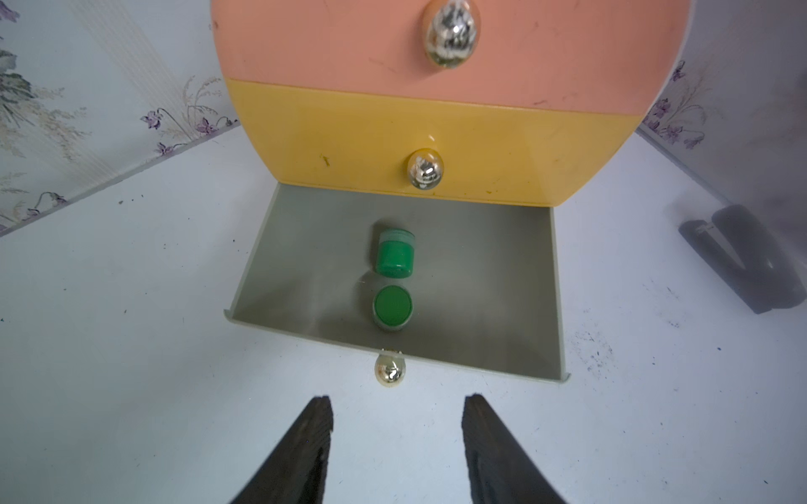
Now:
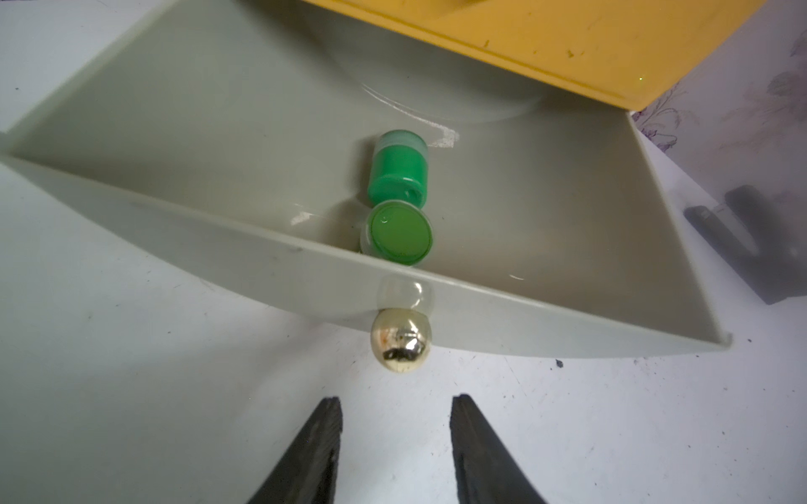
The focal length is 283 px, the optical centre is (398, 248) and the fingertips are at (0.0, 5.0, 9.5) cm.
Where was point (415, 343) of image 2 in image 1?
[396, 372]
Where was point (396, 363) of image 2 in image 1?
[387, 382]
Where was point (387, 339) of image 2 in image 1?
[381, 370]
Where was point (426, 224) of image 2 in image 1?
[409, 298]
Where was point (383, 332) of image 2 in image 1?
[379, 367]
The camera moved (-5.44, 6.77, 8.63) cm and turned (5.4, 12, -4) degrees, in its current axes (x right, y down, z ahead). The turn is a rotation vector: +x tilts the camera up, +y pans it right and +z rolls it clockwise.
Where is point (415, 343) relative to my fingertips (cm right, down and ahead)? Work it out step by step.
Same point in image 1: (396, 372)
Lens distortion: small
Corrected for the turn = (396, 372) rotated by (-5.4, -12, 4) degrees = (324, 407)
Parallax in x = 324 - 415 = -91 px
Pixels from centre = 324 - 398 = -74 px
Depth = (focal length * move right - pixels from centre * move ahead) / parallax = (283 * (-5.44) - (-74) * 8.63) / (-91) = (-1539.52 - (-638.62)) / (-91) = -900.9 / (-91) = 9.9 cm
Right of the camera ≈ 0.6 cm
Down from the camera ≈ 3.1 cm
From the fingertips = (right, down, depth) - fingertips = (0.6, 3.1, 9.9) - (0.0, 5.0, 9.5) = (0.6, -1.9, 0.4) cm
Between the fingers? maybe
